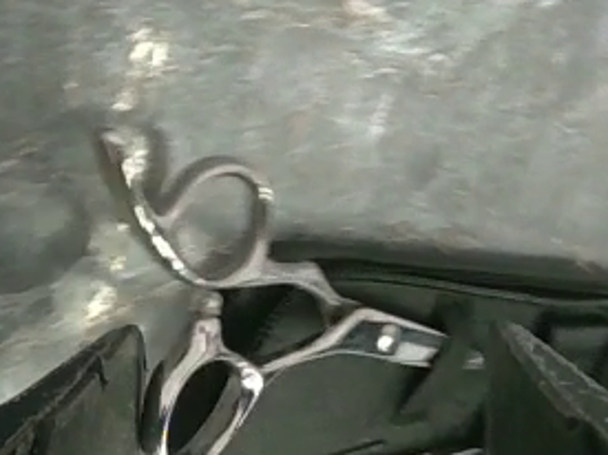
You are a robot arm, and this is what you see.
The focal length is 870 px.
deeper of the spot at (91, 308) and the spot at (16, 100) - The spot at (91, 308).
deeper of the spot at (87, 319) and the spot at (361, 20) - The spot at (361, 20).
deeper of the spot at (390, 367) and the spot at (275, 367) - The spot at (390, 367).
Euclidean distance the spot at (390, 367) to the spot at (275, 367) - 42 millimeters.
camera-to-spot at (255, 82) distance - 168 millimeters.
